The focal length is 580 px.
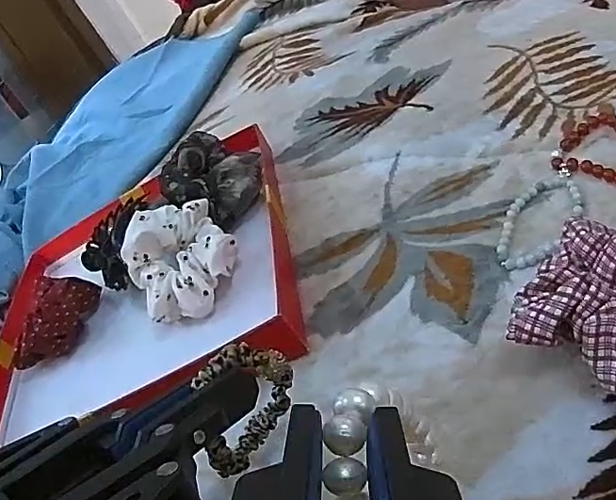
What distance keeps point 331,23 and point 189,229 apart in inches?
17.11

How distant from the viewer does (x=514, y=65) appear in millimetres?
427

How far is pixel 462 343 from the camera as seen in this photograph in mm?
265

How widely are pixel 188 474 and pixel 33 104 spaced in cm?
128.4

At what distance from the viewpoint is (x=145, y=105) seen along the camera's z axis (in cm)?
77.3

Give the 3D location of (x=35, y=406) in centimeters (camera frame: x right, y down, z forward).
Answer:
(-20.4, 11.4, 38.6)

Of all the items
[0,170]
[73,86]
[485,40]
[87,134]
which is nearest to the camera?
[485,40]

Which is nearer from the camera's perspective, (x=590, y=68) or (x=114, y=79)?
(x=590, y=68)

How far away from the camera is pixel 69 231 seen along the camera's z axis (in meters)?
0.533

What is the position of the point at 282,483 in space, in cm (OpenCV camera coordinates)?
(-0.5, 4.0, 9.3)

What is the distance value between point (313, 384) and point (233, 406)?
0.286 ft

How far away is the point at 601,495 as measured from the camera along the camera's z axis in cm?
17.6

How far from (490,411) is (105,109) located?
2.516ft

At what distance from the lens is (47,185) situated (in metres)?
0.674

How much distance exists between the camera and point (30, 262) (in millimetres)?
528

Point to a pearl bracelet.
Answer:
(347, 471)

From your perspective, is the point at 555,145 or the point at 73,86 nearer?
the point at 555,145

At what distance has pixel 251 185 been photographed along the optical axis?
0.432 meters
